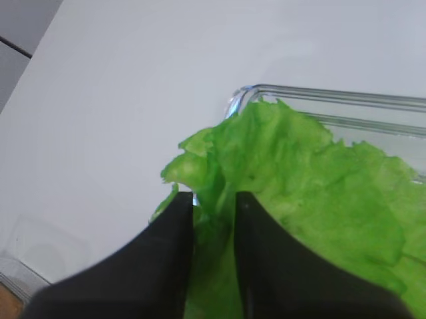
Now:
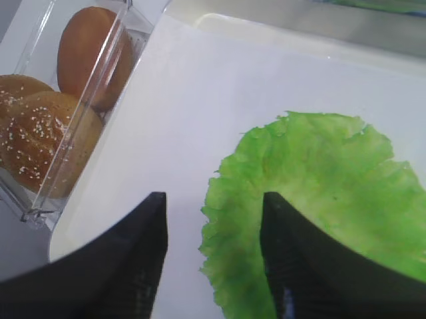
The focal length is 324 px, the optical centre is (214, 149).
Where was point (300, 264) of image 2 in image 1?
on the gripper
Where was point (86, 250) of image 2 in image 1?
on the gripper
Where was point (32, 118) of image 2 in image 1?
out of view
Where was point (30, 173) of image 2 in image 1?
out of view
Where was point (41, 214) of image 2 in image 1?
out of view
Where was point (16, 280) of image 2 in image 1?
on the gripper
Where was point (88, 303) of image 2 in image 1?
on the gripper
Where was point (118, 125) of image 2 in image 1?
out of view
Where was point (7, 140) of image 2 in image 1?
out of view
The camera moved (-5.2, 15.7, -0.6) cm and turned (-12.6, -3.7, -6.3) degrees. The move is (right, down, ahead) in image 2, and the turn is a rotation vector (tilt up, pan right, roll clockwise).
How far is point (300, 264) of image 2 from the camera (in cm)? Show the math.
In image 1: it moves with the camera, so can't triangulate
Estimated depth ~ 7.3 cm
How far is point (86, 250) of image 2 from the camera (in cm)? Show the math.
In image 1: it moves with the camera, so can't triangulate
Estimated depth ~ 7.6 cm
